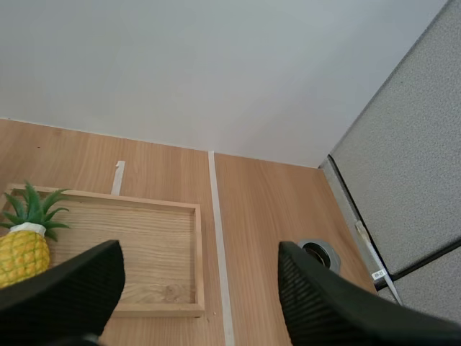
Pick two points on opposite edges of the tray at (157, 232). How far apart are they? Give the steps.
Actual span ~ 15.9 cm
Edge pixels: (121, 316), (134, 198)
Span in pixels = sqrt((134 - 121)**2 + (316 - 198)**2) = 119 px
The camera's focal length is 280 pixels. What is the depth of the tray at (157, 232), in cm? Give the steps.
Depth = focal length * actual span / span in pixels = 280 * 15.9 / 119 = 37.4 cm
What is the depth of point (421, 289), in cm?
41.9
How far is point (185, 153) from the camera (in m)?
0.544
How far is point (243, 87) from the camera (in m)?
0.469
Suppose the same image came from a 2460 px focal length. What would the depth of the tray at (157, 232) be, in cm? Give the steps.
Depth = focal length * actual span / span in pixels = 2460 * 15.9 / 119 = 328.7 cm
